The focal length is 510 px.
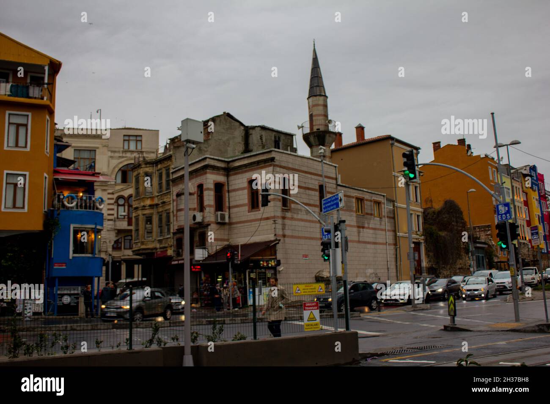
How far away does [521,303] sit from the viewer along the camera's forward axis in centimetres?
3052

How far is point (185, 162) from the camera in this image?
38.3ft

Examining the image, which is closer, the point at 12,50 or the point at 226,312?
the point at 226,312

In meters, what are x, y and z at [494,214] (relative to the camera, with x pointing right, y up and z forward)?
(25.93, -1.48, 60.56)

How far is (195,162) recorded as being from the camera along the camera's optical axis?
37.5m

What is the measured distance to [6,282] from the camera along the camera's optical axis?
27.4 m

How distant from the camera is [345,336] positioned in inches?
498

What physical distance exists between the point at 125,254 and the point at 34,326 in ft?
150

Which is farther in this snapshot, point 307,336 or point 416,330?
point 416,330

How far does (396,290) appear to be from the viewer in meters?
32.6

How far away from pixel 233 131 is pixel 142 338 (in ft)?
107

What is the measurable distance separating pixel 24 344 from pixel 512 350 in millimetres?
11164

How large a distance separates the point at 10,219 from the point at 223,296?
1957 centimetres

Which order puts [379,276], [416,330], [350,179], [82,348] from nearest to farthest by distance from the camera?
[82,348], [416,330], [379,276], [350,179]

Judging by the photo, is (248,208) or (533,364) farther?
(248,208)

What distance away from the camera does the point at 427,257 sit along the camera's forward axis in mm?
50938

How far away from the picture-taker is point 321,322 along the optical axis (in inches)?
516

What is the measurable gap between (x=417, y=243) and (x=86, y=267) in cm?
3119

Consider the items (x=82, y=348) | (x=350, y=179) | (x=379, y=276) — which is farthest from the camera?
(x=350, y=179)

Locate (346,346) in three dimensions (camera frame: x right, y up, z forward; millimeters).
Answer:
(1757, -3561, 12625)

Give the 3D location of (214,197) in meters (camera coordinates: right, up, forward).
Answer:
(-4.29, 0.29, 36.44)

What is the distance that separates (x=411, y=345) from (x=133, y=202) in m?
35.5

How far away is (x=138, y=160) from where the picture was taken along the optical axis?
49.6 metres
